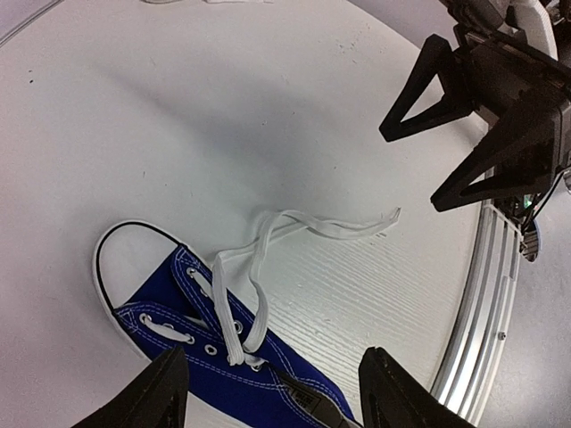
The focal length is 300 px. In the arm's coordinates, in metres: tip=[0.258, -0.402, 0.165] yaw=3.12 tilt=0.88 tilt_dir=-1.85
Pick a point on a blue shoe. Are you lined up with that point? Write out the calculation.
Blue shoe: pixel (163, 300)
Going straight down, the gripper lands at: (236, 345)
Offset right in the image ~ -0.050 m
Offset up in the image ~ 0.028 m
Image right, in the arm's axes = (cos(yaw), sin(yaw)) = (cos(3.12), sin(3.12)) = (-1.000, 0.022)
Image up, in the arm's axes = (-sin(yaw), cos(yaw)) = (-0.022, -1.000)
Move = offset right * image right + offset up * image up = -0.050 * (-1.000, 0.022) + 0.028 * (-0.022, -1.000) = (0.049, -0.029) m
New position = tip + move = (0.258, -0.402) + (0.049, -0.029) = (0.307, -0.431) m
Distance to move = sqrt(0.049**2 + (-0.029)**2) = 0.057 m
Lined up (within 0.02 m)? 0.057 >= 0.02, so no
